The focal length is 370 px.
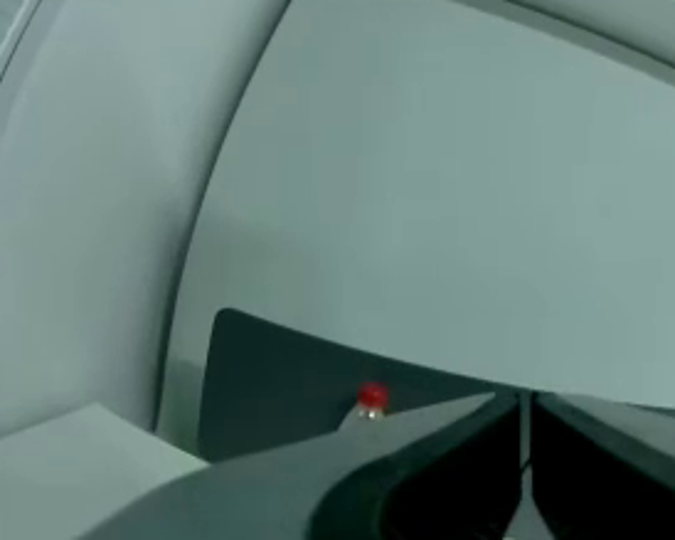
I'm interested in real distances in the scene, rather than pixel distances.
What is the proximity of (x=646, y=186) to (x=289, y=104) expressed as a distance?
0.710 meters

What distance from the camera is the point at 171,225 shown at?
2.390ft

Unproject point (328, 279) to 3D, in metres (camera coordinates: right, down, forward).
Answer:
(-0.015, 0.017, 0.674)

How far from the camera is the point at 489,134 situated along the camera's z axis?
1.958ft

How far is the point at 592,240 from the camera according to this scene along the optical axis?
1.807 ft

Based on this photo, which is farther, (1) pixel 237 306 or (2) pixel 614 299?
(1) pixel 237 306

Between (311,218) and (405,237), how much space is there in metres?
0.167

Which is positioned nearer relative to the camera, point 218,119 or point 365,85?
point 365,85

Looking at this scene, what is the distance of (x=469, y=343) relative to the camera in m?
0.614

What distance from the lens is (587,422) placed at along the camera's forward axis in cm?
7.4

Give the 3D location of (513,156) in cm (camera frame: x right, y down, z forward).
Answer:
(30.0, -20.1, 58.6)

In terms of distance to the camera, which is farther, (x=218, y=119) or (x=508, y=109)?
(x=218, y=119)

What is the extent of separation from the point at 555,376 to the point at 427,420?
2.021 ft

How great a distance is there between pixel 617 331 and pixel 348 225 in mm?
526

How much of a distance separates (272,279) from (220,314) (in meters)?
0.172

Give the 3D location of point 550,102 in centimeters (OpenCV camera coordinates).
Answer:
(37.5, -31.5, 56.4)

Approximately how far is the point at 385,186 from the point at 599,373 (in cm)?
52.1

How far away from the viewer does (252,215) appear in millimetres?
709

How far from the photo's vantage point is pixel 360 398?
17.51 inches

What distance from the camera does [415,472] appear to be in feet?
0.226

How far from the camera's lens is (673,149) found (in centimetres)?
49.4
